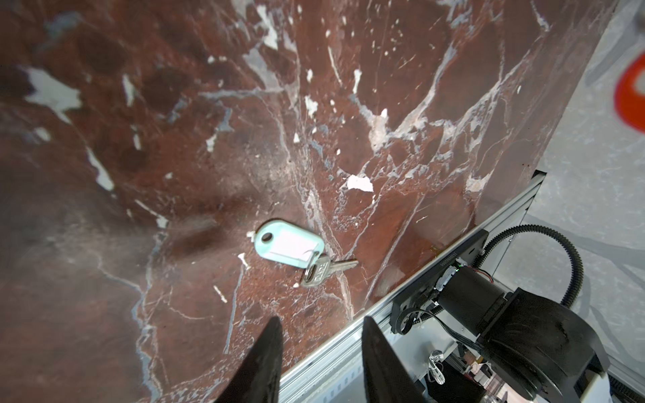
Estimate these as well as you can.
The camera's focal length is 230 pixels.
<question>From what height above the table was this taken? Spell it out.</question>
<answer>Four inches</answer>
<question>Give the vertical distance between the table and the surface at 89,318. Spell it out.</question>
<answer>Zero inches</answer>
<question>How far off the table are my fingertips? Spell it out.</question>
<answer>Two inches</answer>
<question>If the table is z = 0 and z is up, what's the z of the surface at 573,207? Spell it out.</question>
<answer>Two inches</answer>
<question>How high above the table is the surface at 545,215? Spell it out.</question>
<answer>One inch</answer>
